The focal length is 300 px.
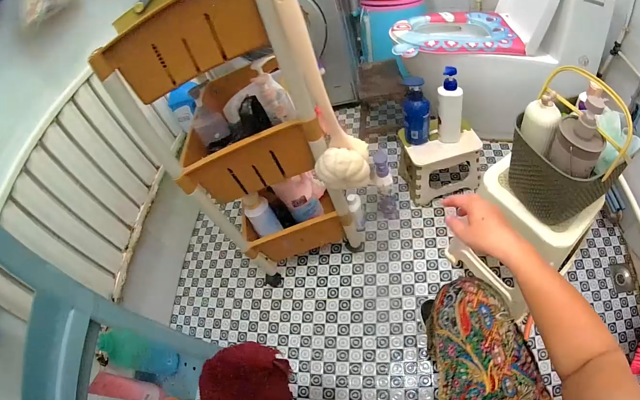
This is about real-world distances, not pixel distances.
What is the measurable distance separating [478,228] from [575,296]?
0.148 m

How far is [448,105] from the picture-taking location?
72.1 centimetres

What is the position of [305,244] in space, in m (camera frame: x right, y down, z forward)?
(-0.049, 0.146, 0.986)

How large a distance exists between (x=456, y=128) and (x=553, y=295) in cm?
64.7

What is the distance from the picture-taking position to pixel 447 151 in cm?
82.3

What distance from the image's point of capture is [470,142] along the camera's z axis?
819 millimetres

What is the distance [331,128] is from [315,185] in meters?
0.383

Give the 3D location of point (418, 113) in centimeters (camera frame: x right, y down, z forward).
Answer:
(26.2, -24.5, 77.4)

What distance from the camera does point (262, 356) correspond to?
1.184 feet

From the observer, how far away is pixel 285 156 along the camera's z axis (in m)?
0.610

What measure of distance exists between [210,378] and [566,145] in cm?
58.9

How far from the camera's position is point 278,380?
35.0cm

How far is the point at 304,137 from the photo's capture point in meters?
0.572

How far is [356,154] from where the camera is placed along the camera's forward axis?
21.26 inches

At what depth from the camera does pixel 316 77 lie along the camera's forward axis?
443mm

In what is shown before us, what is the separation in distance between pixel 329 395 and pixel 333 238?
48.8 centimetres

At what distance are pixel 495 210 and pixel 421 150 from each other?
0.535 meters

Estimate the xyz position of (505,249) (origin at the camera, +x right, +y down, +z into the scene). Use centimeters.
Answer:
(21.3, 5.4, 29.5)
